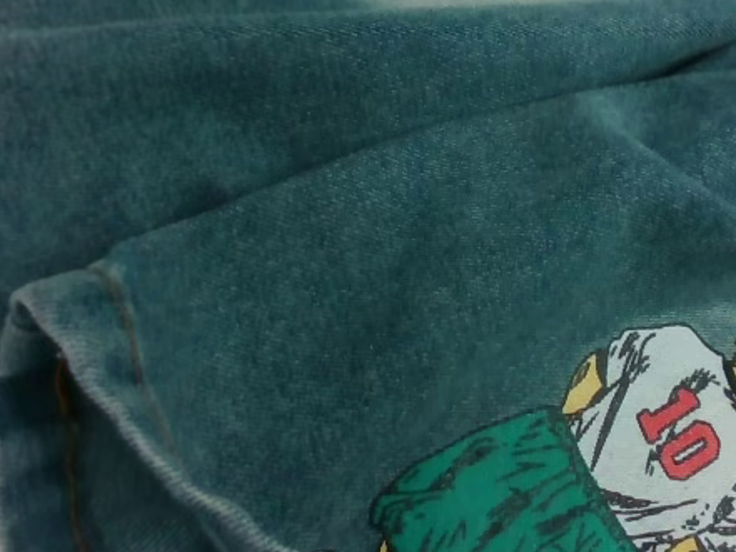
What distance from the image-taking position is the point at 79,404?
7.28 inches

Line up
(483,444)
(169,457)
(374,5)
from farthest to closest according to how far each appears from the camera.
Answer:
(374,5) > (483,444) > (169,457)

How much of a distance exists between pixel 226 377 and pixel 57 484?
0.117 feet

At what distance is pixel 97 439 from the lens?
184 mm

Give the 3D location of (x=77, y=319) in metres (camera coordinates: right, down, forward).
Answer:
(-0.051, 0.008, 0.182)

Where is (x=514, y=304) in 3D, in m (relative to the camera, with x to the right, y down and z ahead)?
(0.032, 0.006, 0.224)

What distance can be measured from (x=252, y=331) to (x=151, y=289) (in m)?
0.022

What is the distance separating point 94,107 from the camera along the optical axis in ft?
0.681

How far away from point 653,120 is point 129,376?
14.5cm

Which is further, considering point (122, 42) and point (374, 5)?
point (374, 5)

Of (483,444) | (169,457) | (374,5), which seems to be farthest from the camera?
(374,5)

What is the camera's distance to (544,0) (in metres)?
0.290

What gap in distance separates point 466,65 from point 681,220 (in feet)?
0.202

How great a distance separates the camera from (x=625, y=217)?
0.229 m

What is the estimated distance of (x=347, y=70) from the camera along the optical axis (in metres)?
0.227

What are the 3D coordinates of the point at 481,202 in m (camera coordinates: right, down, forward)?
(0.025, -0.016, 0.226)

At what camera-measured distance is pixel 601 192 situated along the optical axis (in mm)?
227

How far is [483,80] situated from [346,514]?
0.350ft

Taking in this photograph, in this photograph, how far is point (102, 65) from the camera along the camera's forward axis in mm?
207

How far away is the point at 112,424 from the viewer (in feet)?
0.605

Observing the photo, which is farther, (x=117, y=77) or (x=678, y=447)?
(x=678, y=447)

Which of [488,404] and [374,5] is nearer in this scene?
[488,404]

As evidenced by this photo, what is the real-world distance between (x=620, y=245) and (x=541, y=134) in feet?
0.106
